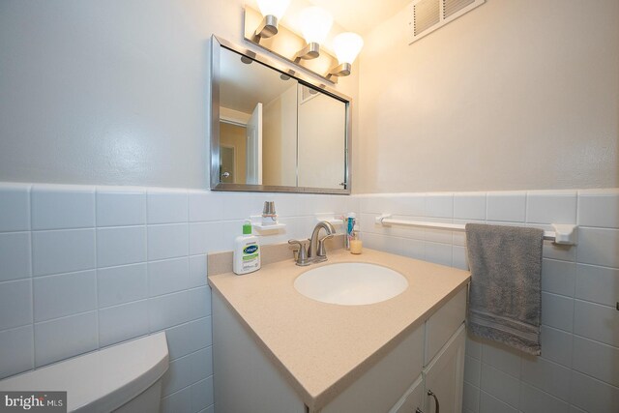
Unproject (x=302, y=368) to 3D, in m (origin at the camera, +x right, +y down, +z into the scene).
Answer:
(-0.01, 0.27, 0.35)

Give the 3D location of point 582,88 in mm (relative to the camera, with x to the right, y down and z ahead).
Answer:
(854, -369, 652)

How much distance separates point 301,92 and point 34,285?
115 cm

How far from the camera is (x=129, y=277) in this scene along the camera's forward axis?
646mm

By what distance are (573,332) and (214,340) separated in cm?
121

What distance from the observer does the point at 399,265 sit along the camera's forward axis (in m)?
0.93

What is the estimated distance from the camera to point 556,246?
70cm

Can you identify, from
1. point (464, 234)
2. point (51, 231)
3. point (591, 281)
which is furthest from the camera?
point (464, 234)

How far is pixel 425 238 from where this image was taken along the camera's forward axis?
1.01 meters

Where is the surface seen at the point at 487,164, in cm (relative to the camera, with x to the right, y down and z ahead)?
(71, -17, 84)

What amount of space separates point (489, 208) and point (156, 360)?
1233 mm

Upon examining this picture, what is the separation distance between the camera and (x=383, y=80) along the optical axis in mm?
1171

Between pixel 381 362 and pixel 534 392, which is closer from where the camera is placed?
pixel 381 362

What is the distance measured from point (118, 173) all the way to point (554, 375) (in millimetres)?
1572

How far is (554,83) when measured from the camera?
2.29ft

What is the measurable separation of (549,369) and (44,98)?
1.75 meters

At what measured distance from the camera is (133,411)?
0.51 metres

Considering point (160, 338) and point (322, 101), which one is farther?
point (322, 101)

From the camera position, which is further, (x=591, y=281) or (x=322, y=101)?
(x=322, y=101)

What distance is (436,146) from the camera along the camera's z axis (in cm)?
97

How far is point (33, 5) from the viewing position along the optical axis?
0.54 metres

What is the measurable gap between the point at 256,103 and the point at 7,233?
0.82 meters

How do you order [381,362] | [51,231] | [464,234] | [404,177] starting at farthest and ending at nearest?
[404,177], [464,234], [51,231], [381,362]
